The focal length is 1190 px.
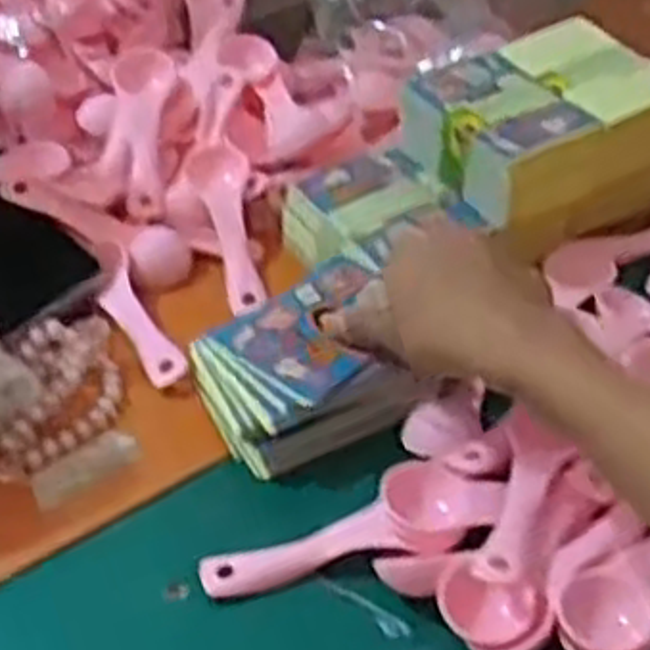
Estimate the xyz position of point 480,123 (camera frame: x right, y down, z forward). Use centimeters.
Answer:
(7.8, -10.1, 60.6)

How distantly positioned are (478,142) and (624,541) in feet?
0.760

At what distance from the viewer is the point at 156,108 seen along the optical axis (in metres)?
0.693

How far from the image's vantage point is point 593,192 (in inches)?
24.47

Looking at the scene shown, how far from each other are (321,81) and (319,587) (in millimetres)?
368

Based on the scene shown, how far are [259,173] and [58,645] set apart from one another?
0.302 metres

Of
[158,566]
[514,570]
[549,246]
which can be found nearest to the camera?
[514,570]

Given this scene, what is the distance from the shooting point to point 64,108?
27.92 inches

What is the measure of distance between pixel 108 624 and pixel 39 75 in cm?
35.5

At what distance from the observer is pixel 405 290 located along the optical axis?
47.7 centimetres

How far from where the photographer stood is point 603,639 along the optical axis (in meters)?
0.440

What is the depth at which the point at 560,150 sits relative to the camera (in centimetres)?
58.9

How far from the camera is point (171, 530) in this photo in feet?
1.680

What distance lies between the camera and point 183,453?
54.9 centimetres

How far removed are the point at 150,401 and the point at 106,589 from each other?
0.365 ft

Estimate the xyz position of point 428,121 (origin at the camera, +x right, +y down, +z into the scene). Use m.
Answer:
(0.054, -0.106, 0.630)

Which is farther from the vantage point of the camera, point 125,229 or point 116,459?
point 125,229

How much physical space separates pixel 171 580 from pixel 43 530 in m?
0.069

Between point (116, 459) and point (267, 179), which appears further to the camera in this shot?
point (267, 179)

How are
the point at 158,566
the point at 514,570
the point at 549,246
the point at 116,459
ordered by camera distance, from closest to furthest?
the point at 514,570 < the point at 158,566 < the point at 116,459 < the point at 549,246

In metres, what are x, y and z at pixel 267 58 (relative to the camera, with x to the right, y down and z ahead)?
(-0.035, -0.161, 0.734)

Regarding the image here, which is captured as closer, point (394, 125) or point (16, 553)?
point (16, 553)

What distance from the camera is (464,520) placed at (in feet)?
1.604
